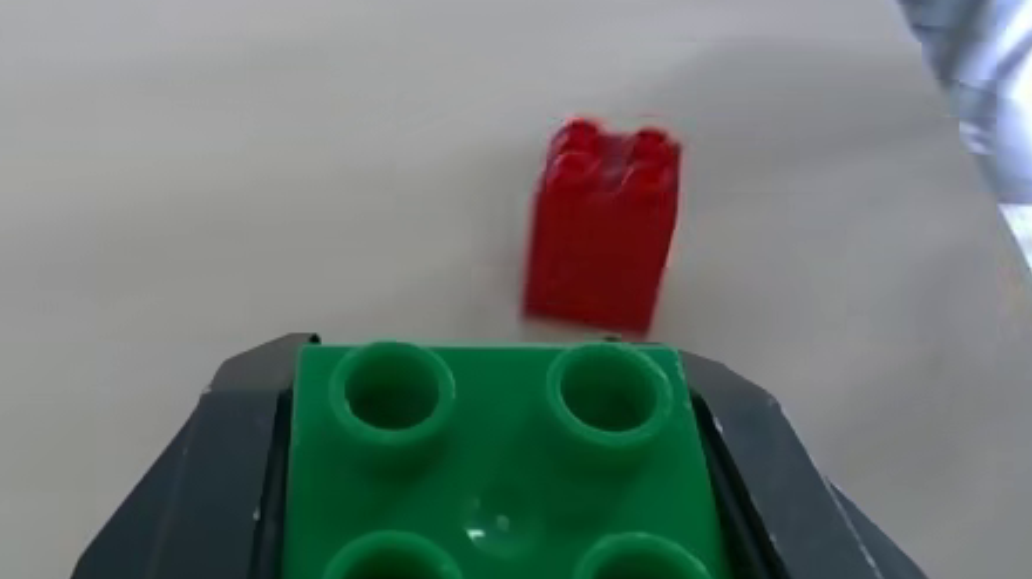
Along its longest axis, how long is the red cube at (606, 223)? Answer in inches. No need to be exact. Answer in a sentence. Tip to tip, the red cube at (606, 223) measures about 2 inches.
Check which of the green cube at (500, 563) and the red cube at (606, 223) is farther from the camera. Answer in a sentence. Of the green cube at (500, 563) and the red cube at (606, 223), the more distant from the viewpoint is the red cube.
